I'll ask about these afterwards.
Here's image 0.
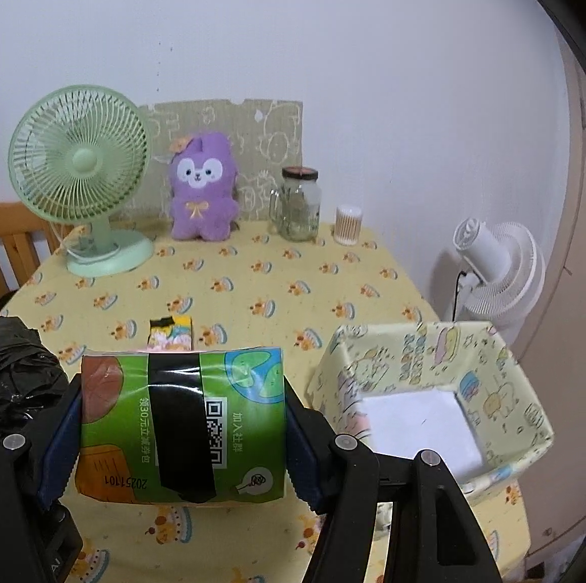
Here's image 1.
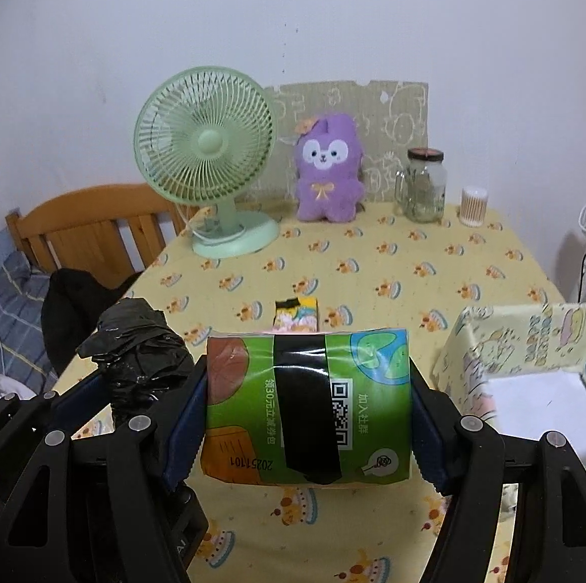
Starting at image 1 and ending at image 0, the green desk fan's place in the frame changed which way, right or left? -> left
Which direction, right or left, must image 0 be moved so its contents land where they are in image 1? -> right
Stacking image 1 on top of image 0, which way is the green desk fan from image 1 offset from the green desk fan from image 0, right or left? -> right
